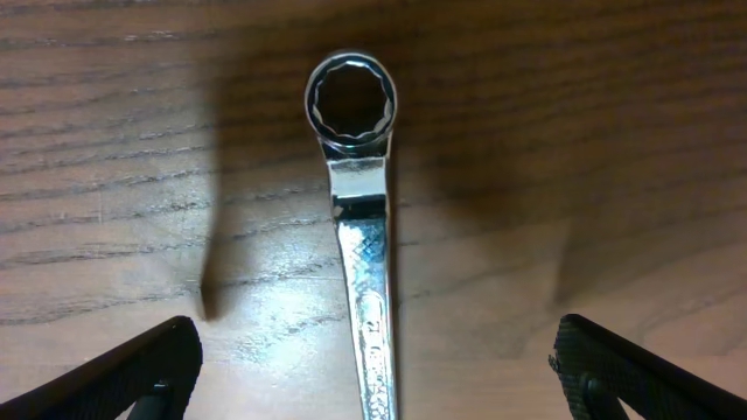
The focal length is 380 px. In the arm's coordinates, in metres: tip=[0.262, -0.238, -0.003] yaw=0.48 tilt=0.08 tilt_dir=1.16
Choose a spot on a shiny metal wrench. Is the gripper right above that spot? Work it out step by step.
Shiny metal wrench: at (355, 175)
Going straight down, the gripper lands at: (369, 347)
Gap right in the image ≈ -0.003 m
Gap up in the image ≈ 0.046 m
Image right, in the arm's axes = (cos(yaw), sin(yaw)) = (cos(0.48), sin(0.48)) = (0.887, 0.462)
Image up, in the arm's axes = (-sin(yaw), cos(yaw)) = (-0.462, 0.887)
Move = gap right × image right + gap up × image up = -0.003 × (0.887, 0.462) + 0.046 × (-0.462, 0.887) = (-0.024, 0.039) m
Goal = tip + move = (0.262, -0.238) + (-0.024, 0.039) = (0.238, -0.199) m
Length of the move = √((-0.024)² + 0.039²) = 0.046 m
Lined up (within 0.02 m)? 0.046 ≥ 0.02, so no
